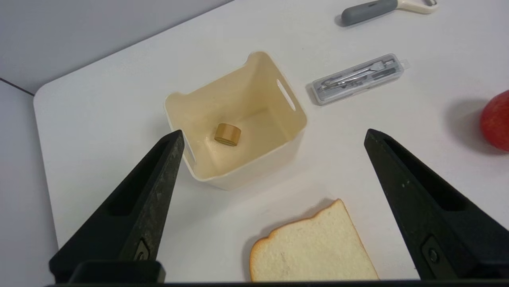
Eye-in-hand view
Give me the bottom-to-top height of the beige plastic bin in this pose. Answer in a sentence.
The beige plastic bin rises 11.4 centimetres from the table.

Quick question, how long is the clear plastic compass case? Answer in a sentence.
The longest visible dimension of the clear plastic compass case is 12.9 centimetres.

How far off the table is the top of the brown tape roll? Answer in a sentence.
The top of the brown tape roll is 2.5 centimetres above the table.

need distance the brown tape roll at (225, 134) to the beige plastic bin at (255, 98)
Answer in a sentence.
Between the brown tape roll at (225, 134) and the beige plastic bin at (255, 98), the distance is 6.2 centimetres.

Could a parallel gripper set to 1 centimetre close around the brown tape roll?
no

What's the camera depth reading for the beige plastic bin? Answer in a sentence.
The z-distance from the camera to the beige plastic bin is 34.0 centimetres.

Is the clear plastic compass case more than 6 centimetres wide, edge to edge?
no

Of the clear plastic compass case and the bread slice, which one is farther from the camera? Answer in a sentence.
As for the bread slice and the clear plastic compass case, the farther away is the clear plastic compass case.

